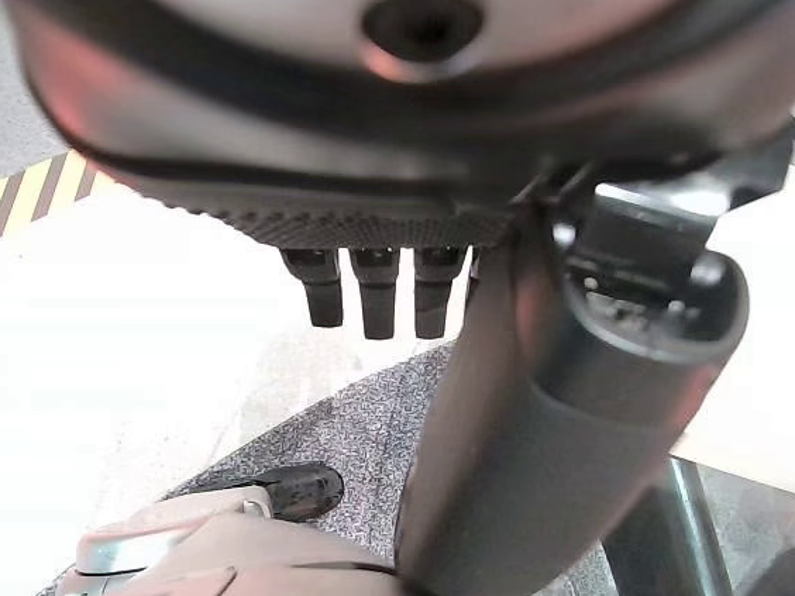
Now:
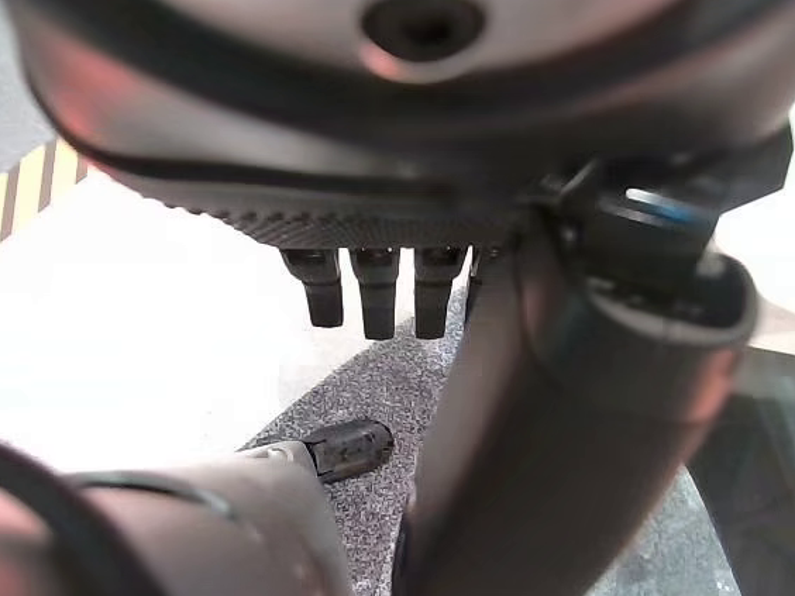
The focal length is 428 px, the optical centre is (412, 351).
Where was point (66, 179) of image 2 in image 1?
[68, 194]
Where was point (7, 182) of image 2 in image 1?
[6, 186]
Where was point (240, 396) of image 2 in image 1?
[200, 426]
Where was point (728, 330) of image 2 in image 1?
on the gripper
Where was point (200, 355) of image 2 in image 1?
[168, 381]
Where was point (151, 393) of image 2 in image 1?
[110, 412]
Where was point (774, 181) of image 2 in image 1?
on the gripper
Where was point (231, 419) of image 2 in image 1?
[187, 448]
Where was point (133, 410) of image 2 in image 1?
[87, 427]
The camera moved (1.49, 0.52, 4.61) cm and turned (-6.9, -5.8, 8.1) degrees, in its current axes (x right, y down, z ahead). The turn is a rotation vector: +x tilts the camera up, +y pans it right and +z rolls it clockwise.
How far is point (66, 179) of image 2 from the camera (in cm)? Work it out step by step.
In image 1: (68, 194)
Lens distortion: small
With the camera's turn undone = (68, 194) rotated by (6.9, 5.8, -8.1) degrees = (100, 194)
Parallax in x = 100 - 66 = 34 px
Pixels from centre = 100 - 412 = -312 px
Depth = (focal length × move right - pixels from centre × move ahead) / parallax = (428 × 1.49 - (-312) × 4.61) / 34 = (637.72 - (-1438.32)) / 34 = 2076.04 / 34 = 61.1 cm
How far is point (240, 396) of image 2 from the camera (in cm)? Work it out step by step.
In image 1: (200, 426)
Lens distortion: small
With the camera's turn undone = (200, 426) rotated by (6.9, 5.8, -8.1) degrees = (263, 396)
Parallax in x = 263 - 240 = 23 px
Pixels from centre = 263 - 412 = -149 px
Depth = (focal length × move right - pixels from centre × move ahead) / parallax = (428 × 1.49 - (-149) × 4.61) / 23 = (637.72 - (-686.89)) / 23 = 1324.61 / 23 = 57.6 cm
